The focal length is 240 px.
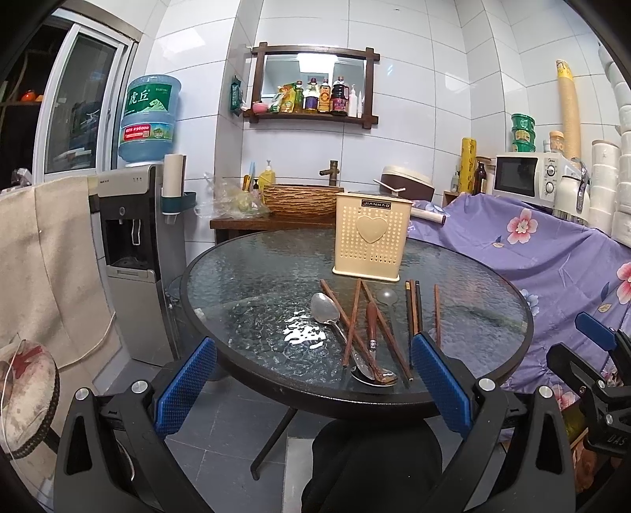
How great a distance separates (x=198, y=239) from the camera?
1.059 metres

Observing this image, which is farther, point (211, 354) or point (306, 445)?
point (306, 445)

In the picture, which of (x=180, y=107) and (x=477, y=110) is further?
(x=477, y=110)

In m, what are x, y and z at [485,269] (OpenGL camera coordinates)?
(0.485, -0.012, -0.564)

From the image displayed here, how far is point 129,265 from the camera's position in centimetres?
80.4

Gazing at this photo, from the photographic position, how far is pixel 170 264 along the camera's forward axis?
3.059 feet

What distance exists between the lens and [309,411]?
0.665 feet

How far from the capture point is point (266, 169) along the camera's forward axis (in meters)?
1.284

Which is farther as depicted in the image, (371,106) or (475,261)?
(371,106)

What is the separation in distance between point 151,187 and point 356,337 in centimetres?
87.2

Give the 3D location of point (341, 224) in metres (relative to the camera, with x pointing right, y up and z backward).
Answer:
(0.049, 0.076, -0.443)

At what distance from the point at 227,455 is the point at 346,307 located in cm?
75.4

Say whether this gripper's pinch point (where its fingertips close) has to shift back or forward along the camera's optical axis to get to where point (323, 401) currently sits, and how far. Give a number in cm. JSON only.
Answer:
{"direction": "forward", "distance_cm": 6.3}

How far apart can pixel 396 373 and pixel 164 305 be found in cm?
97.6

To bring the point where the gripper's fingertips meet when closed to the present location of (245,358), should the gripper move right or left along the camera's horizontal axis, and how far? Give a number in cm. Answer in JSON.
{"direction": "left", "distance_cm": 7.3}

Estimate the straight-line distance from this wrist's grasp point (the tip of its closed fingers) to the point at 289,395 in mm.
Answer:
117

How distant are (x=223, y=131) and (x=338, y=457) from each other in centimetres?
124.0

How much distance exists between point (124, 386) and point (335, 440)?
1129 mm

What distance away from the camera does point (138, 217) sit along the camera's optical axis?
738 mm

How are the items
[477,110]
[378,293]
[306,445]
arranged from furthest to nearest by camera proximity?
[477,110]
[306,445]
[378,293]

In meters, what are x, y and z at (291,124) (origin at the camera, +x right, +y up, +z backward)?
(-0.137, 0.828, -1.245)

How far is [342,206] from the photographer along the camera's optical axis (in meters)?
0.429

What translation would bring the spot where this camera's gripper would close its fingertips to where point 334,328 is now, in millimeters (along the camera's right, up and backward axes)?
(25, -47, -172)

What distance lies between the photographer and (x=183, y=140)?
0.894m

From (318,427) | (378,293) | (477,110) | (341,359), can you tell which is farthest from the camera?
(477,110)

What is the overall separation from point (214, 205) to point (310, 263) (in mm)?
666

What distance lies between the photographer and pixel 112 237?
0.766 m
